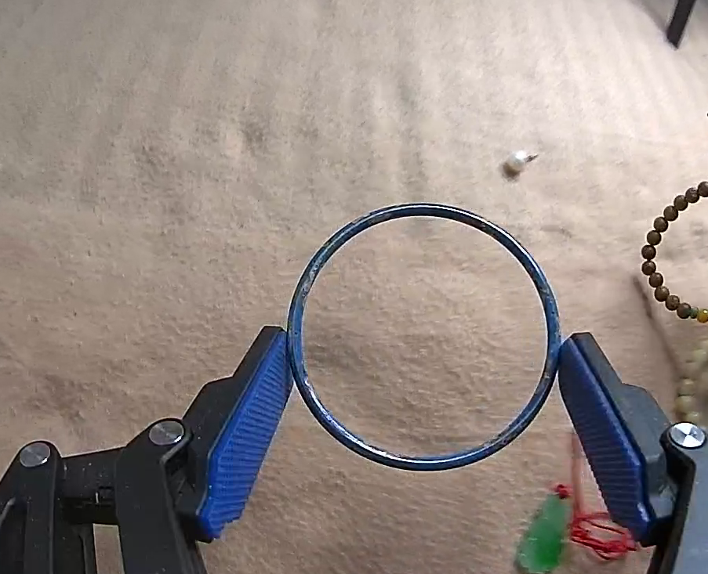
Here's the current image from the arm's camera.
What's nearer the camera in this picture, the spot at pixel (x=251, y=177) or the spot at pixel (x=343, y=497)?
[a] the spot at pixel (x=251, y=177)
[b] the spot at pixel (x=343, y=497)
[b]

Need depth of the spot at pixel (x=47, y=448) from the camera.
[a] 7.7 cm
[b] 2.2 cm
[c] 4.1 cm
[a]

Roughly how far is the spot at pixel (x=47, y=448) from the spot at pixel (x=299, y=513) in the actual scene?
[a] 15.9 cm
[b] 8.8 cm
[b]

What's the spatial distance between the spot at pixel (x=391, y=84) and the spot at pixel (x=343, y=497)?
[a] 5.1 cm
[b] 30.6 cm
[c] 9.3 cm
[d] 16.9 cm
[d]

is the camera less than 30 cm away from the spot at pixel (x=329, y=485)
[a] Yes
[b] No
[a]

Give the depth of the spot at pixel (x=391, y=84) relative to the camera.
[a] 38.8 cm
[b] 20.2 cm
[b]

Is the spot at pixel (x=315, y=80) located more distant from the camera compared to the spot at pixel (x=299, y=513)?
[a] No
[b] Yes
[b]

